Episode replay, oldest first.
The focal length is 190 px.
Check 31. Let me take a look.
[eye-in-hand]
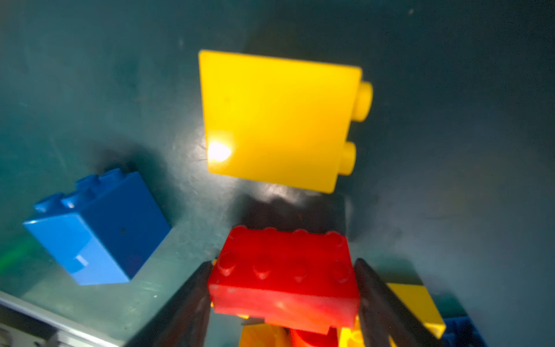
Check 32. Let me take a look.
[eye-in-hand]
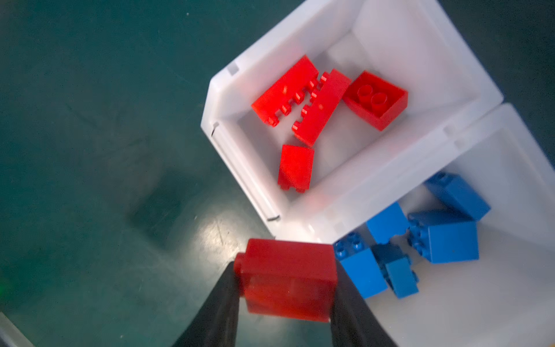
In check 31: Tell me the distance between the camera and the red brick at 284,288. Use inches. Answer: ~3.2 inches
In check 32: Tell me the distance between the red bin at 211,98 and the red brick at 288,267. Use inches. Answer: ~4.9 inches
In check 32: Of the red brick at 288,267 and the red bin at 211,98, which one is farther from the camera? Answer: The red bin
